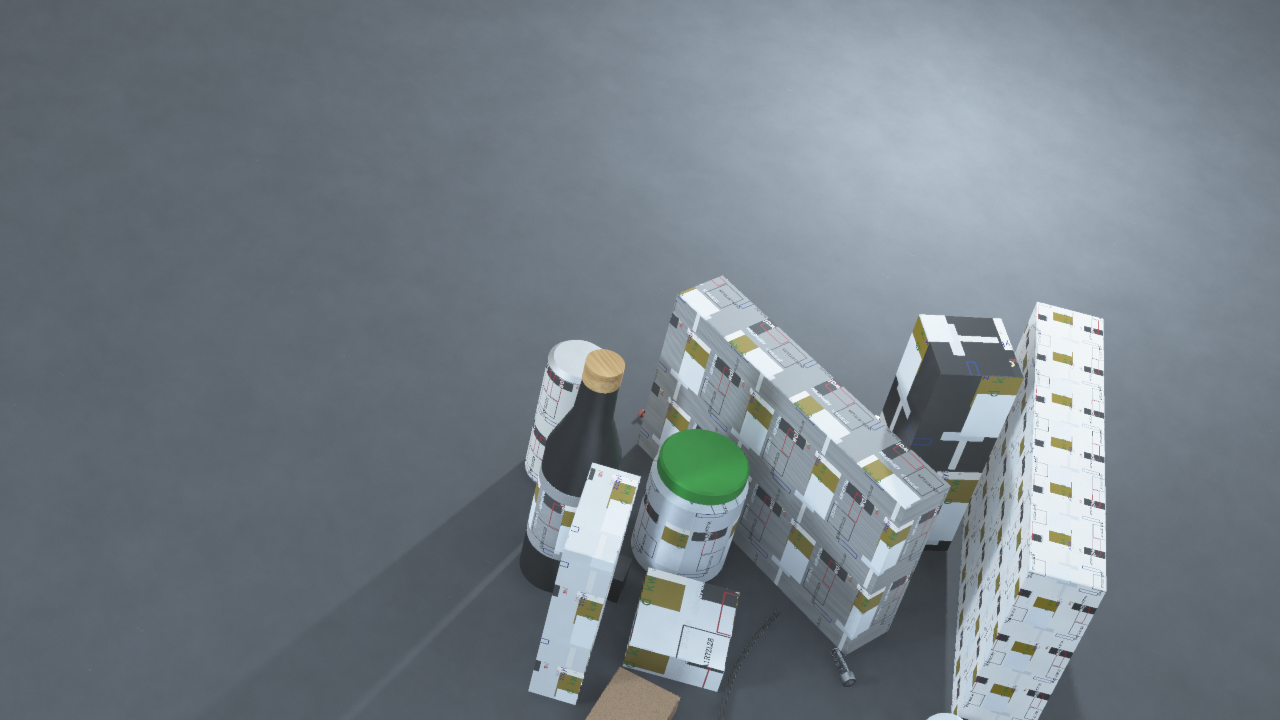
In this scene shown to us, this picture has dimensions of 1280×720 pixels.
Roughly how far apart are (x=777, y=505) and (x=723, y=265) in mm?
399

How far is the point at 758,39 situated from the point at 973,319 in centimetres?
73.7

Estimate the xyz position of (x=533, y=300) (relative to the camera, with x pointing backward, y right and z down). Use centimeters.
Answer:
(-187.7, -10.0, -5.6)

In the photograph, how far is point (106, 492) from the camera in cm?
160.6

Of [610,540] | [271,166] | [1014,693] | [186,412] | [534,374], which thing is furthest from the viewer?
[271,166]

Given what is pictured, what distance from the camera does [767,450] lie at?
1620mm

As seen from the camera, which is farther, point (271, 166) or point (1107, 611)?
point (271, 166)

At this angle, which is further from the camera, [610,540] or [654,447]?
[654,447]

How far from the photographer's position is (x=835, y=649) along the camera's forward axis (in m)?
1.620

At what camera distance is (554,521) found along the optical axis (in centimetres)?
156.5

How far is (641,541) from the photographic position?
1640mm

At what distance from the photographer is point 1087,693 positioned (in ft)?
5.415

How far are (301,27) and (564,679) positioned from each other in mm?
903

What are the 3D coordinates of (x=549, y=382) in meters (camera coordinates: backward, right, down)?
(-1.629, -0.074, 0.018)

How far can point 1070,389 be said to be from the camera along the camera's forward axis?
1.618 metres

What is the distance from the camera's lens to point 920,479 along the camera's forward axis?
5.043 feet

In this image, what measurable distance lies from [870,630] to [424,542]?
37.2cm
